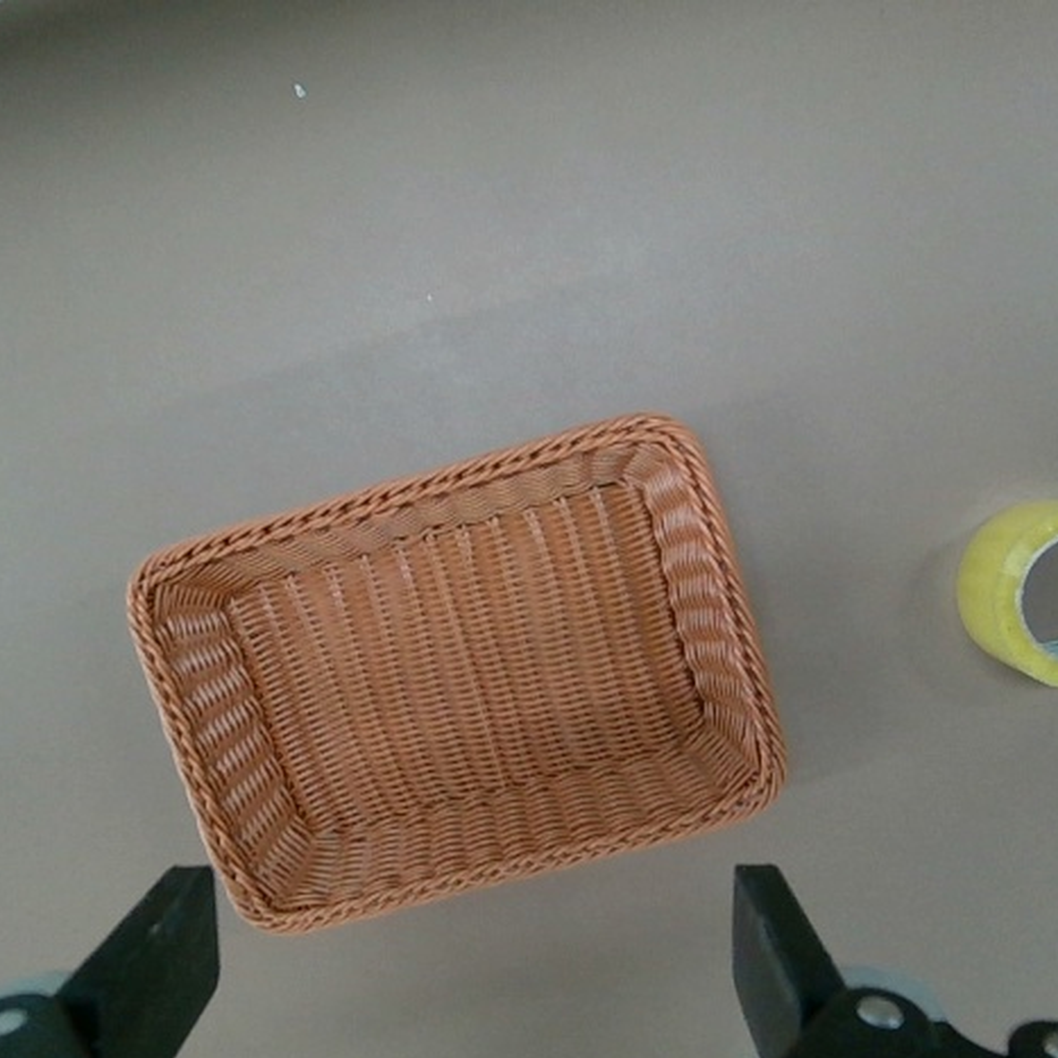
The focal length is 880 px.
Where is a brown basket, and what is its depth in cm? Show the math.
Position in the image: (472, 673)
Edge pixels: (178, 760), (743, 600)
Size in the image = √((743 − 178)² + (760 − 600)²) = 587 px
Actual size ≈ 34.1 cm
Depth = focal length × actual size ÷ size in the image = 880 × 34.1 ÷ 587 = 51.1 cm
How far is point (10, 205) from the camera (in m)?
0.54
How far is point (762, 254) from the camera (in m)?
0.53
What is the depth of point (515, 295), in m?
0.54
